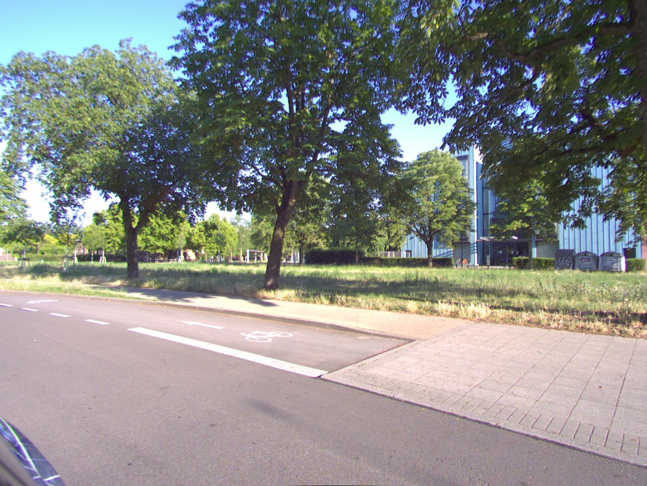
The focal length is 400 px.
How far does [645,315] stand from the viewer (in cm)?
666

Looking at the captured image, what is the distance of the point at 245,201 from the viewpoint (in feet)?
44.1

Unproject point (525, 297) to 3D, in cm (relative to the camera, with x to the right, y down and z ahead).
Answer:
(563, 146, 1102)

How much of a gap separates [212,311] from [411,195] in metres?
6.79

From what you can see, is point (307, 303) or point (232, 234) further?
point (232, 234)

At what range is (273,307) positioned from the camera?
10.00m

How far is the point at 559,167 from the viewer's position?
12270 mm

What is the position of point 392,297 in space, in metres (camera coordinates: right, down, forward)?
(1.90, 1.45, 10.91)

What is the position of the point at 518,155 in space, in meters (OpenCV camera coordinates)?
(5.61, -2.43, 11.35)

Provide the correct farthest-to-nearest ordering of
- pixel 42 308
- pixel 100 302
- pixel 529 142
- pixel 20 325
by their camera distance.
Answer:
pixel 100 302
pixel 42 308
pixel 529 142
pixel 20 325

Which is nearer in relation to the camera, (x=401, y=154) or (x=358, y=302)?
(x=358, y=302)

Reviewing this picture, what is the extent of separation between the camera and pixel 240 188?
13183 millimetres

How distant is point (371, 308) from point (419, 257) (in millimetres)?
43589

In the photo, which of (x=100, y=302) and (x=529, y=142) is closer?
(x=529, y=142)

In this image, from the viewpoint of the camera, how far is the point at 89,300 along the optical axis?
1380cm

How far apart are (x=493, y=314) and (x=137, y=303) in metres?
9.89

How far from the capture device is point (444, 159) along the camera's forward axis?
3547 cm

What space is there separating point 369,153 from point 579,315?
242 inches

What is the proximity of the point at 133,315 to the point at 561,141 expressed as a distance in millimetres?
11866

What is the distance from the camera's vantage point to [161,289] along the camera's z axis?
16177 mm

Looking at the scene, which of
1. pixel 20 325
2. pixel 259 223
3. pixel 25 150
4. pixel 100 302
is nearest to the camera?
pixel 20 325

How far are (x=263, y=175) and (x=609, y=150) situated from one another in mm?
10256

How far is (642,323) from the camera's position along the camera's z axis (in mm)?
6365
